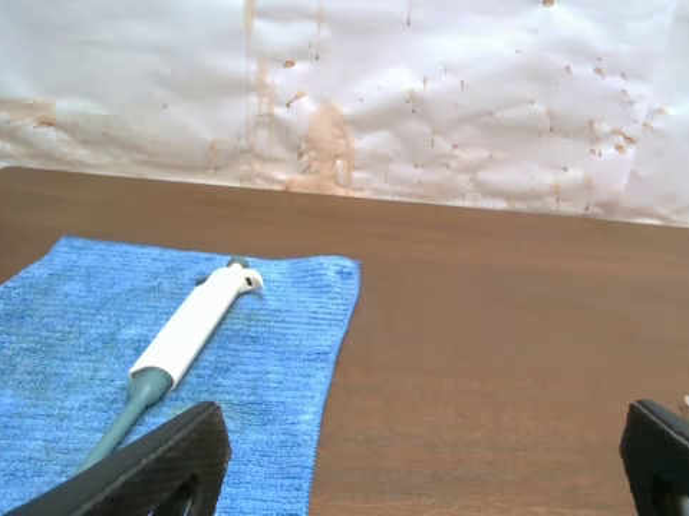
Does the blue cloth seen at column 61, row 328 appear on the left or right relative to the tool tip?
Left.
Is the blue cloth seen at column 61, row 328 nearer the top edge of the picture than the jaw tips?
Yes.
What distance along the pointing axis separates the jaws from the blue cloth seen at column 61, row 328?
0.202 m.
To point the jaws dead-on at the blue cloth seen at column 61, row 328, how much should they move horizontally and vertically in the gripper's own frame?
Left by 0.283 m and down by 0.130 m.
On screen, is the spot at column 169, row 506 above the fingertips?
No.
